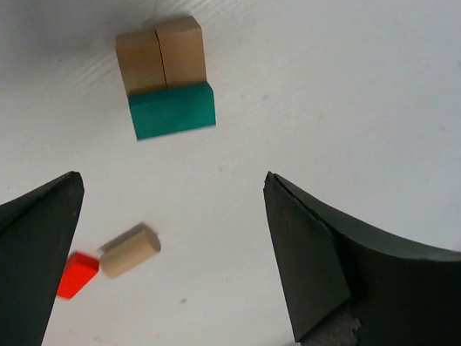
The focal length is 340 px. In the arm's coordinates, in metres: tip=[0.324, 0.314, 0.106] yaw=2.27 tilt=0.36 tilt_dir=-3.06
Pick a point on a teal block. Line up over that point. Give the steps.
Teal block: at (163, 112)
Spot straight below the gripper: (154, 111)
Error right in the image ≈ 0.005 m
Error up in the image ≈ -0.002 m
Image right, in the arm's axes = (cos(yaw), sin(yaw)) = (cos(2.27), sin(2.27)) = (-0.644, 0.765)
Image up, in the arm's axes = (-sin(yaw), cos(yaw)) = (-0.765, -0.644)
Move = error right · image right + error up · image up = 0.005 · (-0.644, 0.765) + (-0.002) · (-0.765, -0.644) = (-0.002, 0.005) m
Target = tip + move = (0.324, 0.314) + (-0.002, 0.005) = (0.322, 0.319) m
Length of the move = √((-0.002)² + 0.005²) = 0.005 m
Lined up before moving (within 0.02 m)? 0.005 < 0.02, so yes
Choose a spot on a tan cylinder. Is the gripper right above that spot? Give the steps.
Tan cylinder: at (141, 246)
Spot straight below the gripper: (154, 111)
Error right in the image ≈ -0.016 m
Error up in the image ≈ -0.138 m
Image right, in the arm's axes = (cos(yaw), sin(yaw)) = (cos(2.27), sin(2.27)) = (-0.644, 0.765)
Image up, in the arm's axes = (-sin(yaw), cos(yaw)) = (-0.765, -0.644)
Move = error right · image right + error up · image up = -0.016 · (-0.644, 0.765) + (-0.138) · (-0.765, -0.644) = (0.116, 0.077) m
Target = tip + move = (0.324, 0.314) + (0.116, 0.077) = (0.440, 0.391) m
Length of the move = √(0.116² + 0.077²) = 0.139 m
Lined up (within 0.02 m)? 0.139 ≥ 0.02, so no
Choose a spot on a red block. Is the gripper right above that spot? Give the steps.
Red block: at (81, 267)
Spot straight below the gripper: (154, 111)
Error right in the image ≈ -0.070 m
Error up in the image ≈ -0.166 m
Image right, in the arm's axes = (cos(yaw), sin(yaw)) = (cos(2.27), sin(2.27)) = (-0.644, 0.765)
Image up, in the arm's axes = (-sin(yaw), cos(yaw)) = (-0.765, -0.644)
Move = error right · image right + error up · image up = -0.070 · (-0.644, 0.765) + (-0.166) · (-0.765, -0.644) = (0.172, 0.053) m
Target = tip + move = (0.324, 0.314) + (0.172, 0.053) = (0.496, 0.367) m
Length of the move = √(0.172² + 0.053²) = 0.180 m
Lined up (within 0.02 m)? 0.180 ≥ 0.02, so no
